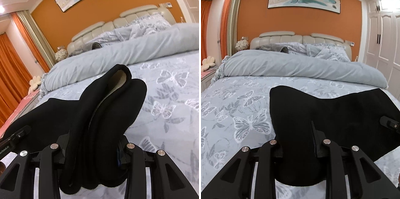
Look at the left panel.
**I want to know how far the pants seen at (109, 105) is from the camera. Measure in inches.**
3.8 in

**Can you tell me which is farther away, pixel (20, 128) or pixel (139, 140)?**
pixel (139, 140)

**Judge whether pixel (99, 58) lies more than 20 in away from the camera.**
yes

**What distance separates pixel (7, 86) from the camera (inches)?**
63.2 in

**the depth at pixel (129, 74) (inches)?**
4.4 in

**For this image, determine the depth of pixel (116, 63). Measure in inches.**
25.4 in

**Pixel (89, 141): more than 8 in from the lens or not?**
no

**I'm wondering how far the pants seen at (109, 105) is from pixel (7, 86). Measure in inches.**
98.8 in

